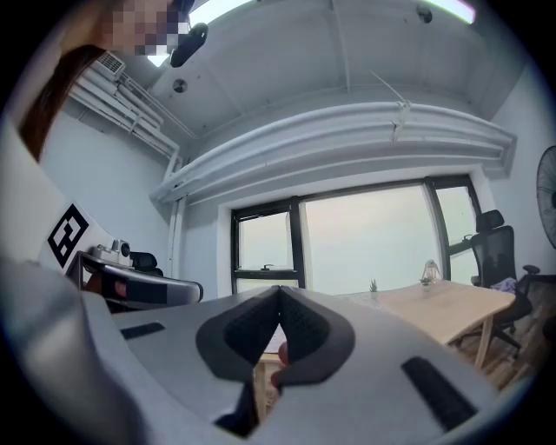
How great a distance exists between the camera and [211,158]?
1059mm

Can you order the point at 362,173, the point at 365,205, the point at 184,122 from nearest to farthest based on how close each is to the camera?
1. the point at 362,173
2. the point at 365,205
3. the point at 184,122

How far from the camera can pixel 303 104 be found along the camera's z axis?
140.8 cm

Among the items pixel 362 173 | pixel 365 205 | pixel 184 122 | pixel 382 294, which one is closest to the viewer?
pixel 382 294

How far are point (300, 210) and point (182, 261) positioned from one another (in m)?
1.82

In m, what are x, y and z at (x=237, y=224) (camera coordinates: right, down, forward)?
(-0.614, 0.036, 1.795)

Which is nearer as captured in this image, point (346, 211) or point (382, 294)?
point (382, 294)

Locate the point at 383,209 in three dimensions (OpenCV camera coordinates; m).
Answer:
(1.155, -0.148, 1.257)

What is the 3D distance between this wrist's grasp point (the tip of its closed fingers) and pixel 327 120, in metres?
1.09

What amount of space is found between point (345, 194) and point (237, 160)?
48.14 inches

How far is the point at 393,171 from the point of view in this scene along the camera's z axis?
1.02 m

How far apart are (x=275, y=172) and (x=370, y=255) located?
136.6 cm

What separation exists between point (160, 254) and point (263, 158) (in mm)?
1944

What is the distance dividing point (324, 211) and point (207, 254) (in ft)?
5.02

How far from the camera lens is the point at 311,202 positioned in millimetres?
1564

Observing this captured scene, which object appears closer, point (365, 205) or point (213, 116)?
point (365, 205)

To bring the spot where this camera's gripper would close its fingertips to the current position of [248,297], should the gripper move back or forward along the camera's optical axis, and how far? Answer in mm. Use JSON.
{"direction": "back", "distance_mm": 23}

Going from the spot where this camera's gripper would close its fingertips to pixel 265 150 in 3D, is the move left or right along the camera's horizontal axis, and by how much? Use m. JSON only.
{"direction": "left", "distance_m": 0.135}

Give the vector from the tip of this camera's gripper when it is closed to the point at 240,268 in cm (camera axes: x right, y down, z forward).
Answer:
(-54.6, 58.1, 156.7)

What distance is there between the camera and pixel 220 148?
1012 millimetres

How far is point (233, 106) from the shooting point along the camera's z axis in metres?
1.59

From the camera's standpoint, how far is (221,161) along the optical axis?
109.7 cm

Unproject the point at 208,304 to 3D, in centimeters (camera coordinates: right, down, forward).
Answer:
(-4.3, 4.9, 6.5)

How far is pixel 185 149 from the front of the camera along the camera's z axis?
1936mm

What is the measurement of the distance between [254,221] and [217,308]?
1.72m

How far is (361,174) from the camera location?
109.6 cm

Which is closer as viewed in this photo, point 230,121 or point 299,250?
point 299,250
